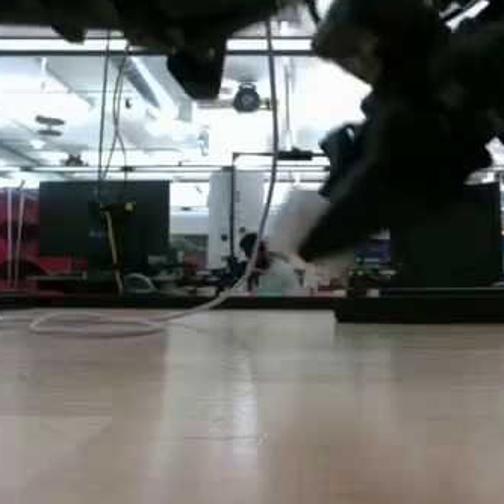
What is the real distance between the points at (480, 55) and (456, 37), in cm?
8.2
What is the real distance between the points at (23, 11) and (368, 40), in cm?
18.4
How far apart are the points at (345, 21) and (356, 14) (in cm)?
1.0
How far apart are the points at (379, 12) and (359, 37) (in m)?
0.02
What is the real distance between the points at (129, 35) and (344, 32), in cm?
12.0
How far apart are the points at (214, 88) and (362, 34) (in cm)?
13.0
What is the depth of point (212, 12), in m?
0.26
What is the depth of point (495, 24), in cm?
17.2
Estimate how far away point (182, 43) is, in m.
0.29
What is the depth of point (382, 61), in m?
0.25
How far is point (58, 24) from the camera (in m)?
0.27
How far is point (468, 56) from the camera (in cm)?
16.8
